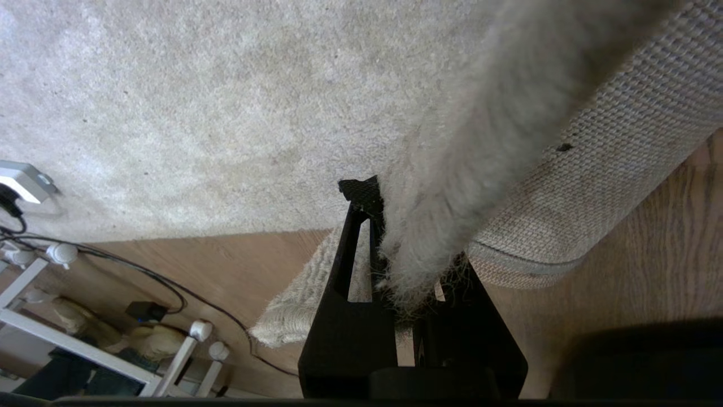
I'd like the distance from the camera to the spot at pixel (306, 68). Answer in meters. ~0.278 m
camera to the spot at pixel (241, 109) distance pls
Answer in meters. ~0.331 m
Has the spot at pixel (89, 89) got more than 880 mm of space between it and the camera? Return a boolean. False
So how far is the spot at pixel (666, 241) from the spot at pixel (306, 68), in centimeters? ~36.1 cm
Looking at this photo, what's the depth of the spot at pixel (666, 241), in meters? ~0.343 m
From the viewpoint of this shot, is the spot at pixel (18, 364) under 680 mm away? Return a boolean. False
